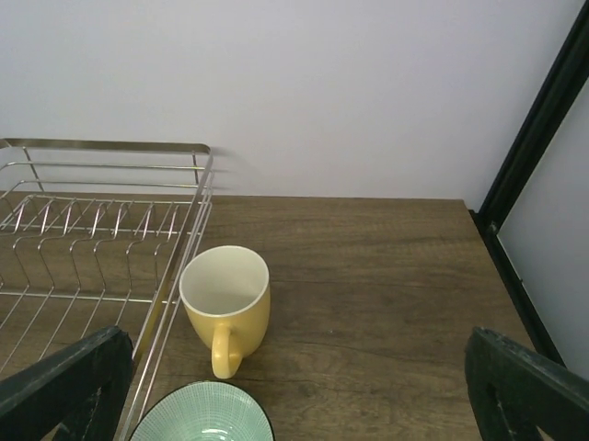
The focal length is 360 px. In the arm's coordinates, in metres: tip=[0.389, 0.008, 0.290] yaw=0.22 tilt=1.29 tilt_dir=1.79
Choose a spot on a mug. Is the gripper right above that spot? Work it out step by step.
Mug: pixel (225, 280)
Going straight down, the gripper lands: below the image
Error right in the image ≈ -0.073 m
Error up in the image ≈ 0.188 m
Image right, in the arm's axes = (cos(yaw), sin(yaw)) = (cos(0.22), sin(0.22)) = (0.976, 0.218)
Image up, in the arm's axes = (-sin(yaw), cos(yaw)) = (-0.218, 0.976)
Move = error right × image right + error up × image up = -0.073 × (0.976, 0.218) + 0.188 × (-0.218, 0.976) = (-0.112, 0.168) m
Goal = tip + move = (0.389, 0.008) + (-0.112, 0.168) = (0.277, 0.176) m
Distance to move = √((-0.112)² + 0.168²) = 0.202 m
Lined up (within 0.02 m)? 0.202 ≥ 0.02, so no
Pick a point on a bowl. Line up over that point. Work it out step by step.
Bowl: pixel (203, 409)
Going straight down, the gripper lands: below the image
Error right in the image ≈ -0.077 m
Error up in the image ≈ 0.072 m
Image right, in the arm's axes = (cos(yaw), sin(yaw)) = (cos(0.22), sin(0.22)) = (0.976, 0.218)
Image up, in the arm's axes = (-sin(yaw), cos(yaw)) = (-0.218, 0.976)
Move = error right × image right + error up × image up = -0.077 × (0.976, 0.218) + 0.072 × (-0.218, 0.976) = (-0.091, 0.053) m
Goal = tip + move = (0.389, 0.008) + (-0.091, 0.053) = (0.298, 0.061) m
Distance to move = √((-0.091)² + 0.053²) = 0.105 m
Lined up before the move (within 0.02 m)? 0.105 ≥ 0.02, so no
